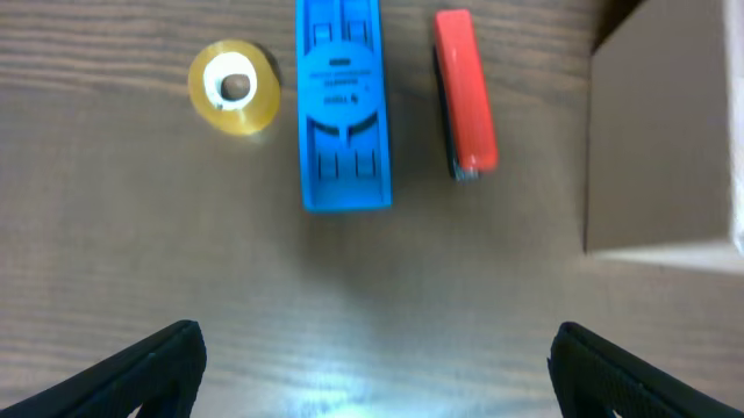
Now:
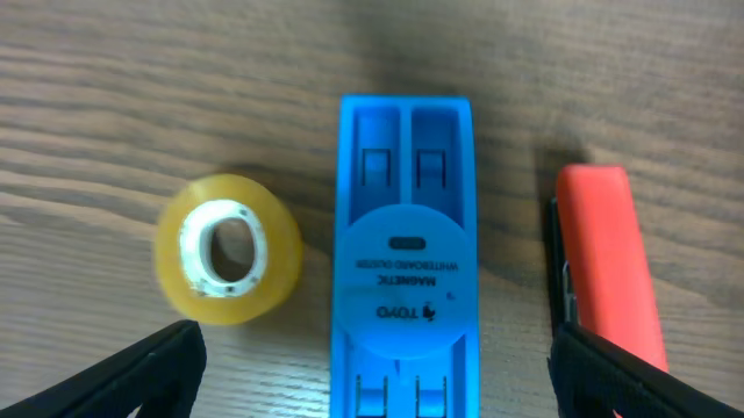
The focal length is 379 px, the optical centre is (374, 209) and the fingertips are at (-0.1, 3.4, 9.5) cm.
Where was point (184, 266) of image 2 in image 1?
[208, 95]
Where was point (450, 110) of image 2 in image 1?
out of view
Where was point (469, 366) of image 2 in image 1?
[381, 132]
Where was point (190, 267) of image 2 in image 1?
[211, 95]
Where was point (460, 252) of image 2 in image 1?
[372, 64]
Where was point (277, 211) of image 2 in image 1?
[262, 60]
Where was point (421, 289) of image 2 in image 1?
[349, 86]
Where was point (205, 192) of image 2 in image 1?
[217, 49]
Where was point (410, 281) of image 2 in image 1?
[342, 82]
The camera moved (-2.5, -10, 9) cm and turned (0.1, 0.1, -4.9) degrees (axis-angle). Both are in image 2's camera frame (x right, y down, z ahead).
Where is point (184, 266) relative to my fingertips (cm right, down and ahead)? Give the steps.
In image 1: (208, 95)
Lens distortion: small
With the camera's turn undone = (208, 95) rotated by (-0.1, -0.1, 4.9) degrees = (218, 82)
Disparity in y = 82 - 266 = -184 px
Pixels from centre = 82 - 209 = -127 px
Depth = (focal length * move down - pixels from centre * move ahead) / disparity = (379 * (-10) - (-127) * 9) / (-184) = (-3790 - (-1143)) / (-184) = -2647 / (-184) = 14.4 cm
Right of the camera = (x - centre x) * depth / focal length = (184 - 374) * 14.4 / 379 = -7.2 cm
Down from the camera = (y - centre y) * depth / focal length = (266 - 209) * 14.4 / 379 = 2.2 cm
From the fingertips = (right, down, depth) - fingertips = (-7.2, 2.2, 14.4) - (-0.1, 3.4, 9.5) = (-7.1, -1.2, 4.9) cm
Between the fingers? no
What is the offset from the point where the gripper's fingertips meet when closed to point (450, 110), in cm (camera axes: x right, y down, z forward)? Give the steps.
In image 1: out of view, so can't triangulate
Depth ~ 15.1 cm
Right of the camera = (x - centre x) * depth / focal length = (450 - 374) * 15.1 / 379 = 3.0 cm
Down from the camera = (y - centre y) * depth / focal length = (110 - 209) * 15.1 / 379 = -3.9 cm
From the fingertips = (right, down, depth) - fingertips = (3.0, -3.9, 15.1) - (-0.1, 3.4, 9.5) = (3.1, -7.3, 5.6) cm
Between the fingers? no
